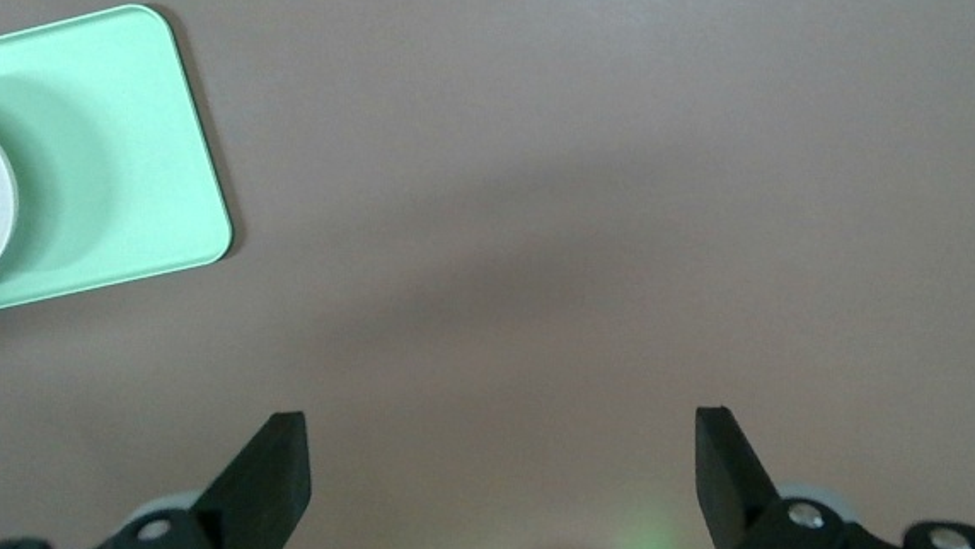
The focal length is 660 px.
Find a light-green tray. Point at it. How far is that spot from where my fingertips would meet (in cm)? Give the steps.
Where the fingertips would meet: pixel (502, 418), depth ≈ 16.4 cm
Light-green tray: pixel (101, 137), depth ≈ 66.6 cm
Ahead = object depth − fingertip depth = 66.6 − 16.4 = 50.2 cm
Right of the fingertips ≈ -44.2 cm
Down from the fingertips ≈ -10.2 cm
Total distance = √(ahead² + right² + down²) = √(50.2² + (-44.2)² + (-10.2)²) = 67.7 cm
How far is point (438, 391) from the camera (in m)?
0.699
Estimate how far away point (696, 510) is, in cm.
70.7
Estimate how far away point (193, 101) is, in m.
0.655
